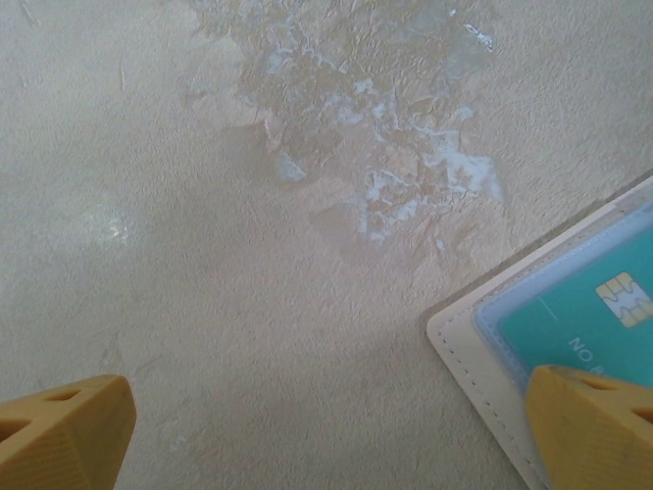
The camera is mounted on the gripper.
Moving straight along its axis, the tool tip reaches the level of the thin credit card after 9 mm.
The lateral shift required before the jaws line up with the thin credit card is 63 mm to the right.
To be aimed dead at the thin credit card, I should move in my camera view up.
